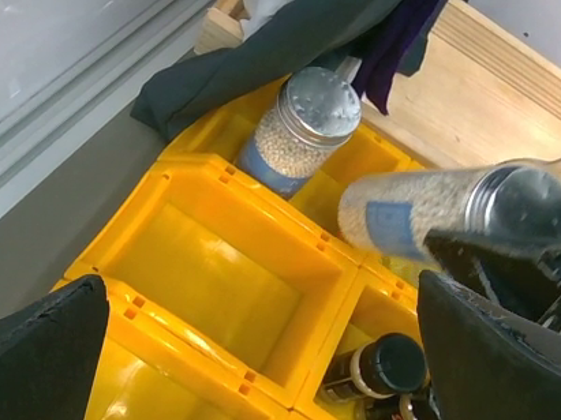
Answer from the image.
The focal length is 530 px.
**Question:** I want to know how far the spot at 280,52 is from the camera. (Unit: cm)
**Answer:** Around 30.9 cm.

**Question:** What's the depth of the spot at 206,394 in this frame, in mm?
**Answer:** Maybe 381 mm.

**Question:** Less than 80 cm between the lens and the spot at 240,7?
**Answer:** Yes.

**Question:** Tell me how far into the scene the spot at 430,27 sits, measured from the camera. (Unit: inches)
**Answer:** 24.5 in or so.

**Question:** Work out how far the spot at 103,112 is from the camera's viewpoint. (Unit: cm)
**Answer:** Roughly 48.2 cm from the viewpoint.

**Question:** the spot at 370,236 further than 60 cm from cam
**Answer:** No.

